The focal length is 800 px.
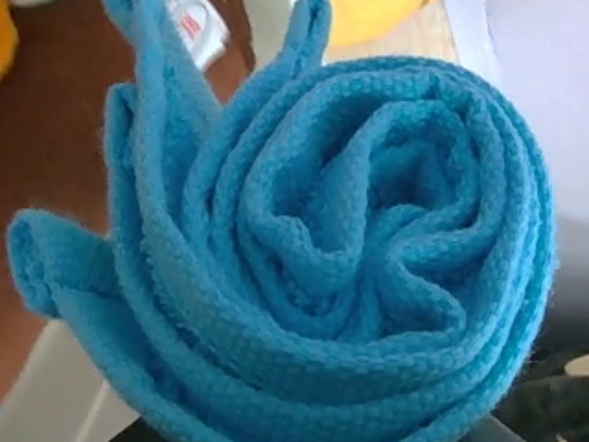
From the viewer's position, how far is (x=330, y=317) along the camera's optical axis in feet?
0.288

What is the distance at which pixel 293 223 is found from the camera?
0.088m

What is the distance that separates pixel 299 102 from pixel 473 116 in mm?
22

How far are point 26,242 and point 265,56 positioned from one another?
171 mm

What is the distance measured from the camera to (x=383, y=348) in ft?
0.274

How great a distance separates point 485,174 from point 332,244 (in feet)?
0.070

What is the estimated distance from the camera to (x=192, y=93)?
0.101 metres

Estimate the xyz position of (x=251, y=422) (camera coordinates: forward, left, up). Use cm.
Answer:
(8.3, 0.4, -2.1)

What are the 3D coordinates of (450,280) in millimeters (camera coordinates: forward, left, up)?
(92, -18, -7)

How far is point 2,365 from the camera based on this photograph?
0.703 ft

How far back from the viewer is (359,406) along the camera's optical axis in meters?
0.082

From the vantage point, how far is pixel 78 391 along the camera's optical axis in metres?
0.264

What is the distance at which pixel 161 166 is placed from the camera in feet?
0.302

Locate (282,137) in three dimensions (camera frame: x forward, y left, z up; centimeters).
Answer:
(9.5, 0.1, 1.0)

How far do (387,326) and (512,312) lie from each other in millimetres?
14

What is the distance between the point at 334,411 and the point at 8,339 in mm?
155

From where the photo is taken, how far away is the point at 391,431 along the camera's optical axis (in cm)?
8.3
